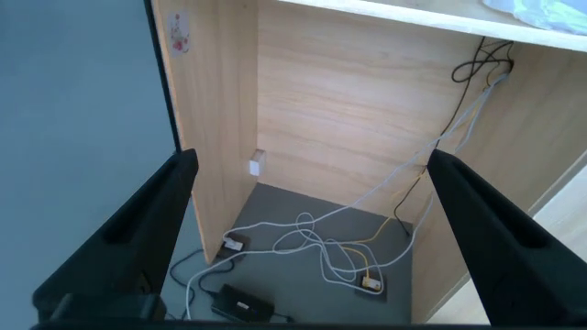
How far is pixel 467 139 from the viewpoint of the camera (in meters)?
0.95

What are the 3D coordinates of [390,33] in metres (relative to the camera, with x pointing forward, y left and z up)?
(0.871, -0.280, 0.382)

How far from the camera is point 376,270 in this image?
3.758 ft

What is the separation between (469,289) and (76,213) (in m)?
1.45

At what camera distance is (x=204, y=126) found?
2.653 ft

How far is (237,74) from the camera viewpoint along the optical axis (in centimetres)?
91.2

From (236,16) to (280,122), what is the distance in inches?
17.16

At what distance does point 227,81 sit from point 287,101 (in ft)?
0.94

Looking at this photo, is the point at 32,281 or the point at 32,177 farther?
the point at 32,177

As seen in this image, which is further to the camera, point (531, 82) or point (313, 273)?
point (313, 273)

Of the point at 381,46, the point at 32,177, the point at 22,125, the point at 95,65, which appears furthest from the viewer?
the point at 95,65

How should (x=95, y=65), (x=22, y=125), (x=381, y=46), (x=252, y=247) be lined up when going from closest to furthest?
1. (x=381, y=46)
2. (x=252, y=247)
3. (x=22, y=125)
4. (x=95, y=65)

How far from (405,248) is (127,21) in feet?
6.45

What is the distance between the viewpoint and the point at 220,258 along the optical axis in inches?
45.21

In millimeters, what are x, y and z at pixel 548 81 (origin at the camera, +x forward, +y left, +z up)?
(639, -535, 181)

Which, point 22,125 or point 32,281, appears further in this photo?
point 22,125

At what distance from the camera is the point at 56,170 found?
143.5 cm

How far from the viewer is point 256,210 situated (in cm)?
130.1

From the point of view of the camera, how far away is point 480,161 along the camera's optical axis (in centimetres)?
83.5

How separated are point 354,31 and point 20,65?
215.1cm

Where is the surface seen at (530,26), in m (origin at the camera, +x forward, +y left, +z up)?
(0.389, -0.303, 0.179)

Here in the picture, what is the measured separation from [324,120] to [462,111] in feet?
1.45

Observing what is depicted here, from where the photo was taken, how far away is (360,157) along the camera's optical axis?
1172 mm
